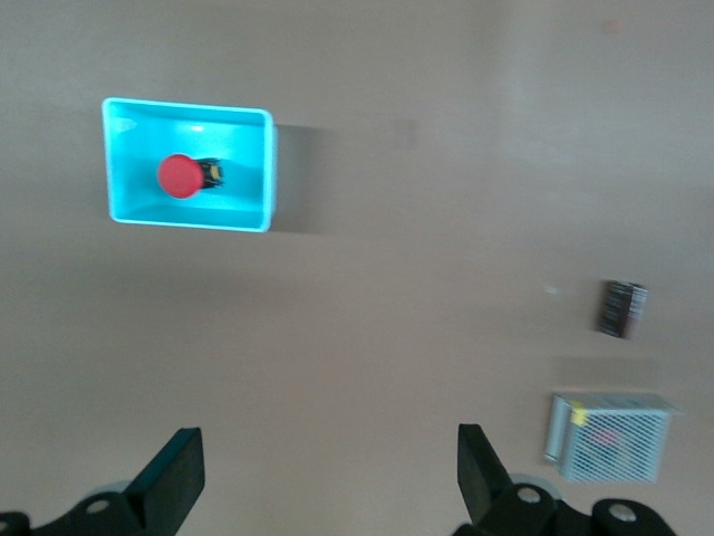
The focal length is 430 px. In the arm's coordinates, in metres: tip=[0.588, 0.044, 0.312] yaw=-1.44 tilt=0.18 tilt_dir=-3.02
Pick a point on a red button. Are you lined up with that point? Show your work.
Red button: at (180, 172)
Where the gripper would land: (351, 248)
Error right in the image ≈ -0.148 m
Error up in the image ≈ 0.089 m
Image right, in the arm's axes = (cos(yaw), sin(yaw)) = (cos(-1.44), sin(-1.44)) = (0.130, -0.991)
Image up, in the arm's axes = (-sin(yaw), cos(yaw)) = (0.991, 0.130)
Move = error right × image right + error up × image up = -0.148 × (0.130, -0.991) + 0.089 × (0.991, 0.130) = (0.069, 0.158) m
Target = tip + move = (0.588, 0.044) + (0.069, 0.158) = (0.657, 0.202) m
Distance to move = √(0.069² + 0.158²) = 0.172 m
Lined up (within 0.02 m)? 0.172 ≥ 0.02, so no
